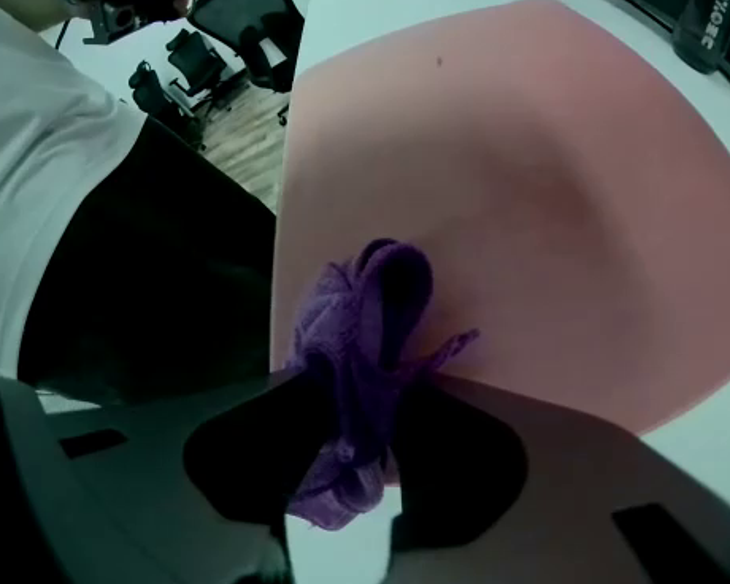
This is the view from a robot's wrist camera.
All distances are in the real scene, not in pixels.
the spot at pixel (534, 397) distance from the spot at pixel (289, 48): 150.5 centimetres
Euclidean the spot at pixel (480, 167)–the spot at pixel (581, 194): 6.7 centimetres
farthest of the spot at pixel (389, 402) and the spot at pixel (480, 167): the spot at pixel (480, 167)
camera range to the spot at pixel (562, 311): 10.6 centimetres
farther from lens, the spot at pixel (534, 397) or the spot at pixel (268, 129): the spot at pixel (268, 129)
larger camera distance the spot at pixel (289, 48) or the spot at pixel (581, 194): the spot at pixel (289, 48)
